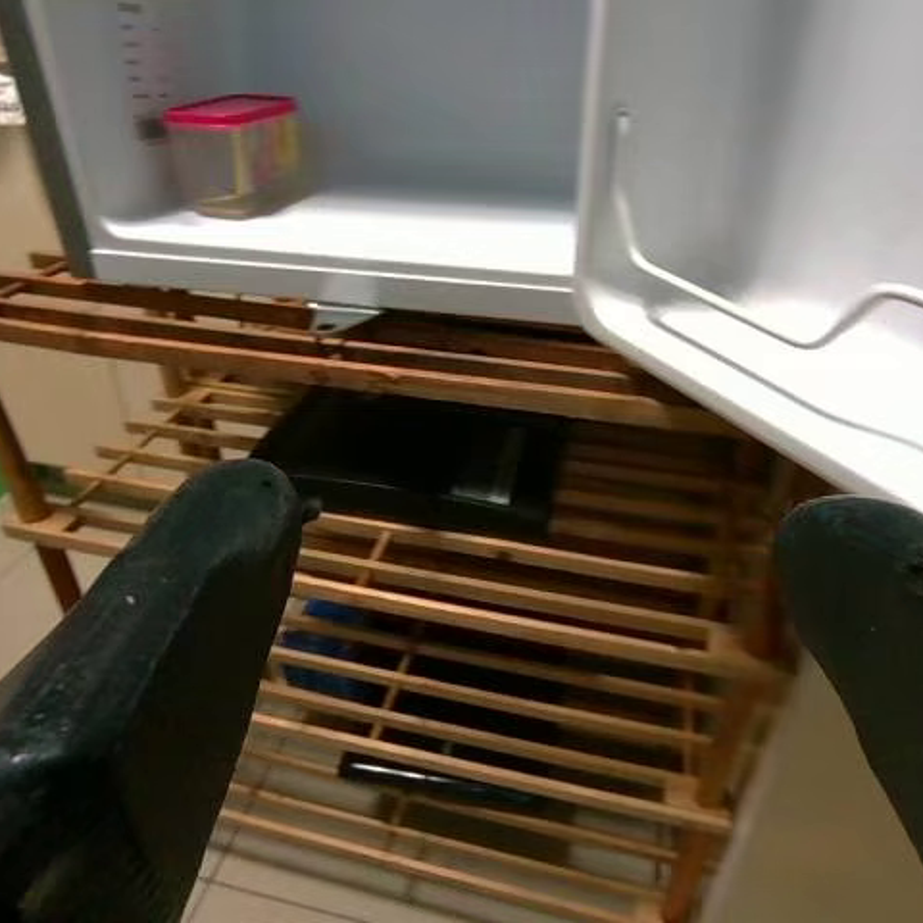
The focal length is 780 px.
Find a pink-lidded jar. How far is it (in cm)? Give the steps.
Position in the image: (231, 143)
Endpoints: (175, 166), (299, 146)
Apparent size = sqrt((299 - 175)**2 + (166 - 146)**2) = 126 px
Physical size ~ 8.9 cm
Distance = focal length * physical size / apparent size = 780 * 8.9 / 126 = 55.1 cm
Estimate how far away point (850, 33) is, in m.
0.26
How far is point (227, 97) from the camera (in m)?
0.57
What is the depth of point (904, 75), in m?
0.24
